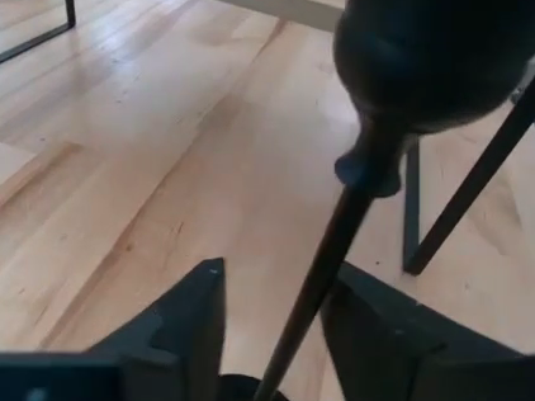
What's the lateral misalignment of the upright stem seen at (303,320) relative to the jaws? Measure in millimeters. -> 5 millimeters to the right
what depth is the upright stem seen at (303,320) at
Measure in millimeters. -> 94 millimeters
